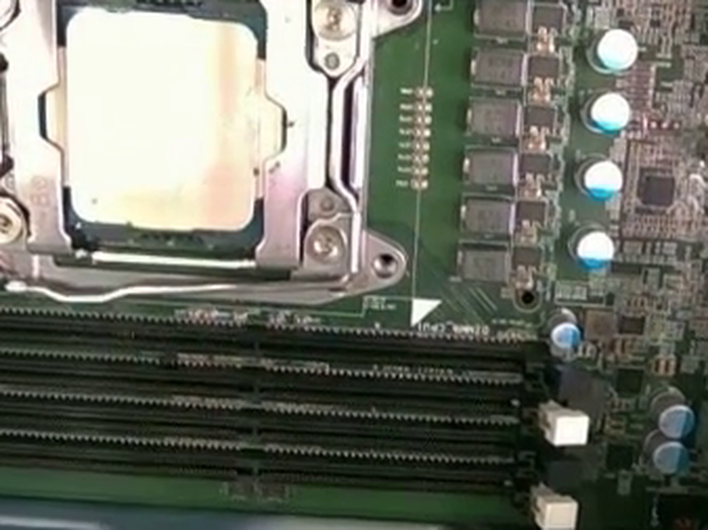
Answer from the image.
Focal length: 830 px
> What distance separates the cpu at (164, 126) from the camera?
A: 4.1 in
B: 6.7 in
B
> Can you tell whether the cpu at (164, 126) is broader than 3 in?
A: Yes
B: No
B
